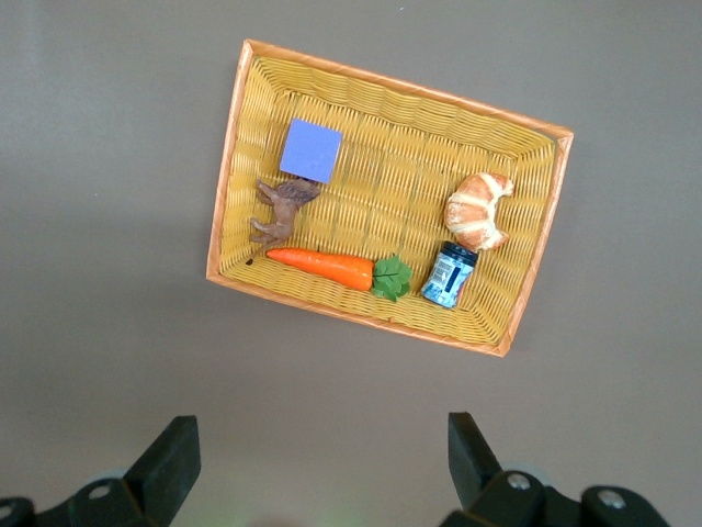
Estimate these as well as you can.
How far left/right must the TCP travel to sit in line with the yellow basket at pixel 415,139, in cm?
Right 9.4 cm.
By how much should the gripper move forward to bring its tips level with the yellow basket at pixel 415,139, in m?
0.401 m.
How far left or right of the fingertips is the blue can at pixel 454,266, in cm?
Right 14.0 cm.
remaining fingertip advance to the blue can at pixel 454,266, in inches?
14.5 in.
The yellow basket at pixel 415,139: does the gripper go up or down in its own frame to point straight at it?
Up.
